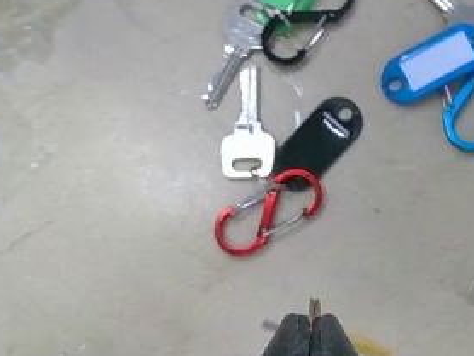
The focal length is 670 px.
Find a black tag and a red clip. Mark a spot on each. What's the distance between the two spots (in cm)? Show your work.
Black tag: pixel (331, 128), depth ~ 29.6 cm
Red clip: pixel (271, 196), depth ~ 29.1 cm
Difference in the image plane ~ 4.0 cm
Depth difference = 29.6 - 29.1 = 0.5 cm
Total distance = sqrt(difference in the image plane**2 + depth difference**2) = sqrt(4.0**2 + 0.5**2) = 4.0 cm
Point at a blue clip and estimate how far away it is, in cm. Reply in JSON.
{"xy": [452, 104], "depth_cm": 28.8}
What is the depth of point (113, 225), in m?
0.30
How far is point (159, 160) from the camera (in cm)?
30.2
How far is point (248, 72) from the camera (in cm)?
30.1
